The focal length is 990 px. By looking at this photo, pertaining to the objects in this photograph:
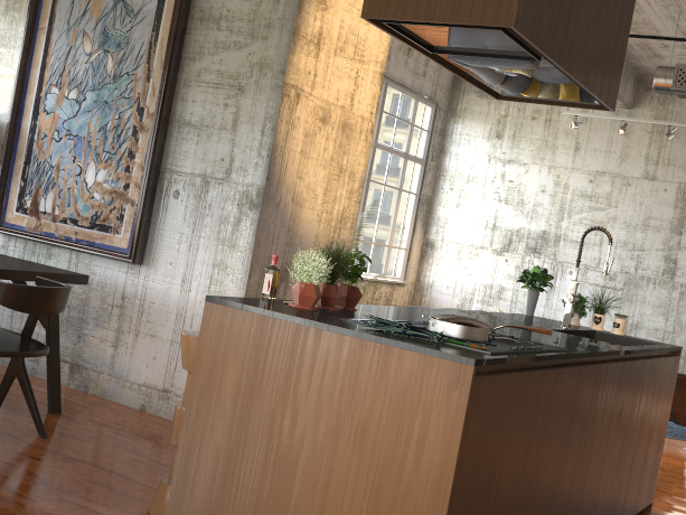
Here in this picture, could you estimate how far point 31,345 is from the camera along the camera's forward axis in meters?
6.26

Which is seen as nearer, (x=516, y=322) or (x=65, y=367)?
(x=516, y=322)

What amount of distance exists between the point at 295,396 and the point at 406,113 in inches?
548

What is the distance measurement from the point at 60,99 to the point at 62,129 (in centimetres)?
26

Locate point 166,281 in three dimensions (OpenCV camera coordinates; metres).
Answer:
(-1.37, 0.19, 7.66)

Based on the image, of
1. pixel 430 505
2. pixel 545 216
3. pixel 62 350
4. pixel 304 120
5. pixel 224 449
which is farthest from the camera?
pixel 545 216

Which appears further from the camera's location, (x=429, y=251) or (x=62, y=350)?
(x=429, y=251)

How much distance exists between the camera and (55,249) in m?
8.23

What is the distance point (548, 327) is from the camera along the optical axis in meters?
6.71

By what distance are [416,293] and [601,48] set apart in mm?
14181

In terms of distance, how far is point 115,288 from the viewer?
7894 mm

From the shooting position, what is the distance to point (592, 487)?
18.6ft

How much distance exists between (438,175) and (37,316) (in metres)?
13.0

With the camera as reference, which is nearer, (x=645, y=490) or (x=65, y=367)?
(x=645, y=490)

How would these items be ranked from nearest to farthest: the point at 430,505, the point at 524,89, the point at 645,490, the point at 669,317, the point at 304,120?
the point at 430,505 → the point at 524,89 → the point at 645,490 → the point at 304,120 → the point at 669,317

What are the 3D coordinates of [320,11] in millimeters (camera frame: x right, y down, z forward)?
(-171, -1871, 7531)

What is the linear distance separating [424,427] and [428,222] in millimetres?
15229

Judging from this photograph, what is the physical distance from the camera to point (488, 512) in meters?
4.09

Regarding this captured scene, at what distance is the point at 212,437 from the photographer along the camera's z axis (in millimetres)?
4178

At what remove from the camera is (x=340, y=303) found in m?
4.93

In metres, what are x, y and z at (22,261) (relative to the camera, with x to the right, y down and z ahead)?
(-2.35, 0.03, 7.26)

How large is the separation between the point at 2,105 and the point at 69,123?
2.91 ft

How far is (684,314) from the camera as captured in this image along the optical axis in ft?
54.2
